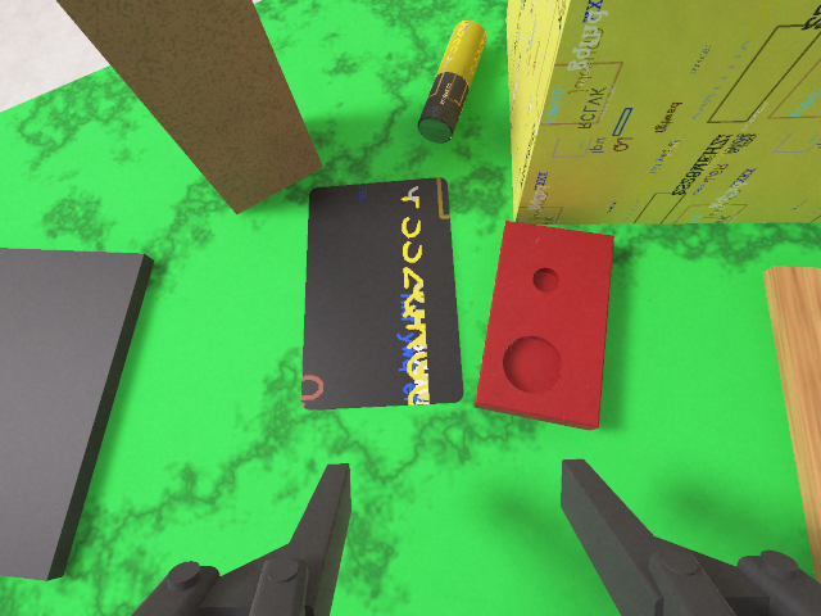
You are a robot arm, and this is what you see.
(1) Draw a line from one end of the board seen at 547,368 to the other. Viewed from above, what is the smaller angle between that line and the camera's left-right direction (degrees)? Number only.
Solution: 78
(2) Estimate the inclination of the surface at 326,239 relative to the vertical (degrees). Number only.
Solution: 90
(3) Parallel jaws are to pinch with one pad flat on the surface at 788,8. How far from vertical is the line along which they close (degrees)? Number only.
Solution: 90
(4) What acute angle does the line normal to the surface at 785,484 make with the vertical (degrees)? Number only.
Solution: 0
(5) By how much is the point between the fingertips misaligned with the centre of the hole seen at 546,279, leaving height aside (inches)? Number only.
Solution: 3
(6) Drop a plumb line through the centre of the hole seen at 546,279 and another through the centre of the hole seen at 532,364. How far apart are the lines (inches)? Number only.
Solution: 1
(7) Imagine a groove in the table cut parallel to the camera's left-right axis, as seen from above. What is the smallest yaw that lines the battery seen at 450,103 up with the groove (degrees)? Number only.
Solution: 72
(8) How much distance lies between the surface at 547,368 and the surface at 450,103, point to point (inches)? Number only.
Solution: 4
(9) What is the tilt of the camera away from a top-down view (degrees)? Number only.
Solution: 20
